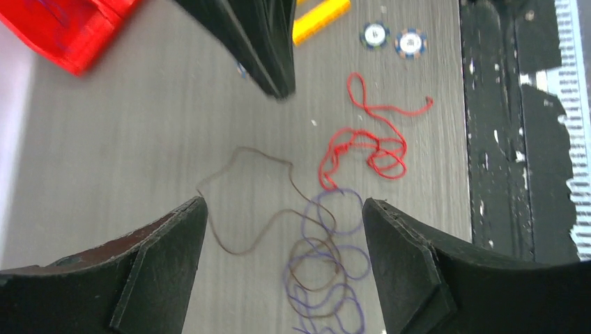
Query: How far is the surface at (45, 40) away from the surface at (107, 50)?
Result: approximately 9.7 cm
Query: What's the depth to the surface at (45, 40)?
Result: approximately 49.5 cm
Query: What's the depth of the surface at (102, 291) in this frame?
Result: approximately 6.5 cm
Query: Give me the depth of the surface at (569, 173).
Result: approximately 33.7 cm
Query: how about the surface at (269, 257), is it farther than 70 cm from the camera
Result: no
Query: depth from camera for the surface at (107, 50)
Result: approximately 50.7 cm
